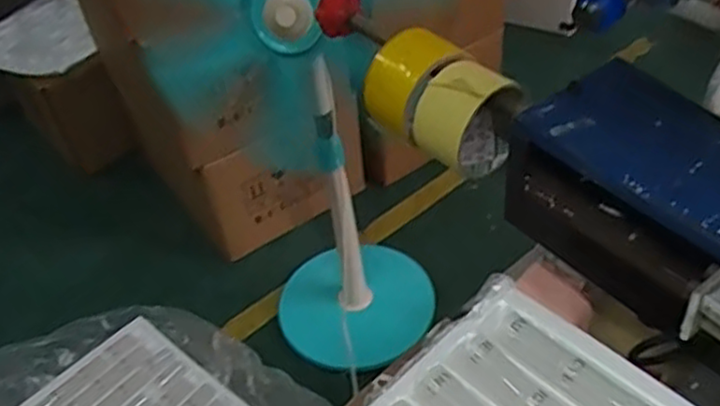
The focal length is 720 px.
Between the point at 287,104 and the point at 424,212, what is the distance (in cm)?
39.5

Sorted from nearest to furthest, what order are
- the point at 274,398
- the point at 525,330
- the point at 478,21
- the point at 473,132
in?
the point at 525,330
the point at 473,132
the point at 274,398
the point at 478,21

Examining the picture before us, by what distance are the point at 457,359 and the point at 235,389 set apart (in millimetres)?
525

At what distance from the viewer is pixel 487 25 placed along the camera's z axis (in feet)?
4.658

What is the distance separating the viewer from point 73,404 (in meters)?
0.841

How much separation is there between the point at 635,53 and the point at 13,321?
165.6cm

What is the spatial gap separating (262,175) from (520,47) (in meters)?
0.897

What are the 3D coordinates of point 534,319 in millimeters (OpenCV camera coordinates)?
(98, 65, 404)

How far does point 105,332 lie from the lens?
2.982 ft

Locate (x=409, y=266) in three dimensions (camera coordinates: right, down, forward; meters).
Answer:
(0.091, 0.117, 1.330)

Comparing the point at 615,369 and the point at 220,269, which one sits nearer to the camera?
the point at 615,369

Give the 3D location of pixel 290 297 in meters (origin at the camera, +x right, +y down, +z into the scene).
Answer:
(-0.128, 0.175, 1.325)

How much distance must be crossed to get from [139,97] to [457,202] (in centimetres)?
67.5

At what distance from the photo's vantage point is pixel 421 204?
58.21 inches

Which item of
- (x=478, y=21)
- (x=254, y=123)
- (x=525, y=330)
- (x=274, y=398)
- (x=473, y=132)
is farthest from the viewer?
(x=478, y=21)

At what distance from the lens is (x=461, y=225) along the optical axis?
146.2 cm

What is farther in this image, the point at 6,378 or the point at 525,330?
the point at 6,378

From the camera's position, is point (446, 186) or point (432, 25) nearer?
point (432, 25)

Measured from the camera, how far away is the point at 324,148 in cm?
104.7

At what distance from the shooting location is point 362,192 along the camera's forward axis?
60.93 inches

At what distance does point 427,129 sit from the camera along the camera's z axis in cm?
56.4

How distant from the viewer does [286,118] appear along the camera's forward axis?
1255 millimetres

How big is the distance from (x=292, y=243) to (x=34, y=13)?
2.803 feet
